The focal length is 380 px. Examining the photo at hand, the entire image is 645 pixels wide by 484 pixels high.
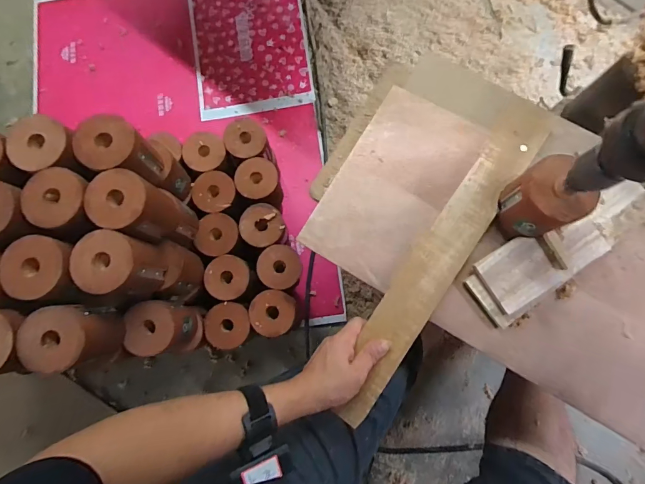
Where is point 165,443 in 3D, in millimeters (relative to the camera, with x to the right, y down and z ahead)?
(-138, 177, 332)

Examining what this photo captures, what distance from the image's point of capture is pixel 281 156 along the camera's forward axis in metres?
0.881

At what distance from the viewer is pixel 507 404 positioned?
0.618 metres

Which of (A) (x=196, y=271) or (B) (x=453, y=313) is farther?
(A) (x=196, y=271)

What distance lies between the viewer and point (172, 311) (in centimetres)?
55.7

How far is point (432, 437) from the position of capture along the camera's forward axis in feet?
2.549

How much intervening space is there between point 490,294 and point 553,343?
0.103 meters

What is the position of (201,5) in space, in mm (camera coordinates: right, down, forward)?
(-303, -591, 944)

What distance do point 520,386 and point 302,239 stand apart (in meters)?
0.437

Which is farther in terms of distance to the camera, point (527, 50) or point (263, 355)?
point (527, 50)

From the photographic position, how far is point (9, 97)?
3.146ft

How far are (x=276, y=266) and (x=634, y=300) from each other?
0.519 m

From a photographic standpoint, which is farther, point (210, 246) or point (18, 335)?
point (210, 246)

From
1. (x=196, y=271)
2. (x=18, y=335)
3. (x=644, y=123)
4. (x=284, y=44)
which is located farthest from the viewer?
(x=284, y=44)

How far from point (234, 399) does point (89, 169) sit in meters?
0.341

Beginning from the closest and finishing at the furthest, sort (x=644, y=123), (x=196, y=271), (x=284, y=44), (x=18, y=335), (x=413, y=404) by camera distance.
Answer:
1. (x=644, y=123)
2. (x=18, y=335)
3. (x=196, y=271)
4. (x=413, y=404)
5. (x=284, y=44)

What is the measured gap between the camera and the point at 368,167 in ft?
1.775

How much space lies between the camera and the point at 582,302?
1.621 feet

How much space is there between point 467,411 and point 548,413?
23.2 cm

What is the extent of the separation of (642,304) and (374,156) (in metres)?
0.405

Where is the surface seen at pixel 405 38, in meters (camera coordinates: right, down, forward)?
(0.204, -0.496, 0.920)

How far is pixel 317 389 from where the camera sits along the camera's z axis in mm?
428

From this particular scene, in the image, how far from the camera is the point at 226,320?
0.640 metres
